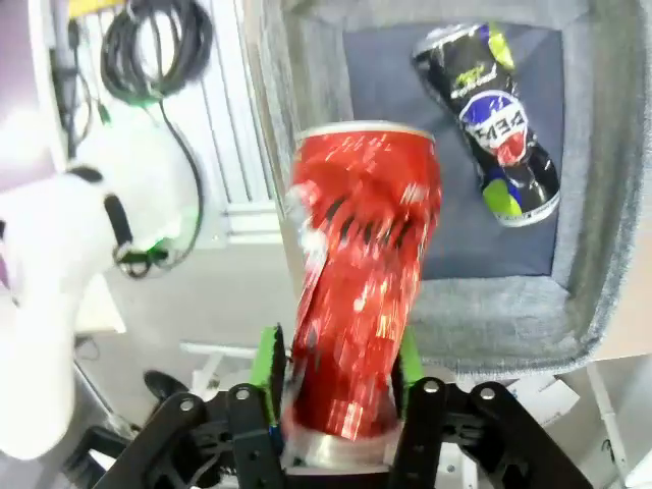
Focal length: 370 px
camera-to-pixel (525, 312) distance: 28.1 cm
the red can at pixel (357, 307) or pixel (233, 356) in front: the red can at pixel (357, 307)
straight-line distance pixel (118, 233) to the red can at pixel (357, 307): 32.4 cm
